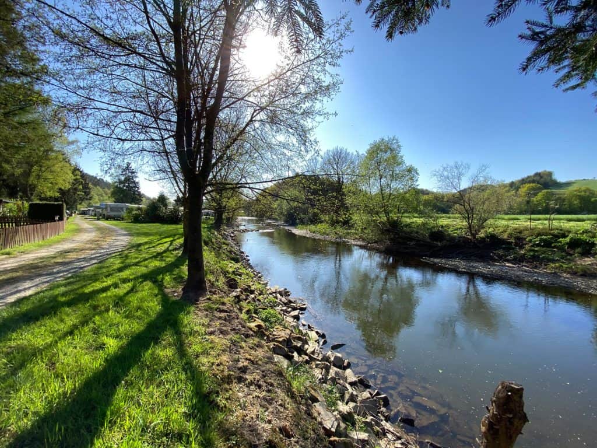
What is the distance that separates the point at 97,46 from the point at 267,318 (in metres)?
7.05

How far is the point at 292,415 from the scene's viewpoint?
2.87m

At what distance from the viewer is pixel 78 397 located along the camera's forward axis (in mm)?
2277

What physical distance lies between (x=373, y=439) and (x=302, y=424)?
1.53m

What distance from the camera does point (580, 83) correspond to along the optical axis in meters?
3.34

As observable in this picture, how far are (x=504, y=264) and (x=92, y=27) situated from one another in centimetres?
2398

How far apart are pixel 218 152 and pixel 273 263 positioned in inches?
436

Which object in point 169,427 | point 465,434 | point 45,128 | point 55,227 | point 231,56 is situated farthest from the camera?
point 55,227

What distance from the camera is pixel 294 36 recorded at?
2234 mm

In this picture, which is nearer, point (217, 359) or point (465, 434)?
point (217, 359)

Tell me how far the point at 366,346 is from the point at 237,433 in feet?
19.0

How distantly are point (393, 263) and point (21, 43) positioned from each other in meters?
20.6

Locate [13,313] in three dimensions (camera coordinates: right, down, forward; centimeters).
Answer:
(-443, 139, 388)

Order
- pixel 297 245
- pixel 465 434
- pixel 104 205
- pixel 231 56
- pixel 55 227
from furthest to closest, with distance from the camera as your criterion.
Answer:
1. pixel 104 205
2. pixel 297 245
3. pixel 55 227
4. pixel 231 56
5. pixel 465 434

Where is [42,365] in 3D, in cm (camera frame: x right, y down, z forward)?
(-272, 150, 266)

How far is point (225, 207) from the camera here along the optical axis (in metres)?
12.7

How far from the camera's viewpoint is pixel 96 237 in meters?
14.8

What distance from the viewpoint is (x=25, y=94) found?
21.5ft

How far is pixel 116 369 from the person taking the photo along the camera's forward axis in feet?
9.05

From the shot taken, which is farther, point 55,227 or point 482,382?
point 55,227

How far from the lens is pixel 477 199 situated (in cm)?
1973

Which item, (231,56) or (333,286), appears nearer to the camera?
(231,56)

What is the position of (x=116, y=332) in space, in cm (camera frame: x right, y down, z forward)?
(-262, 156, 361)
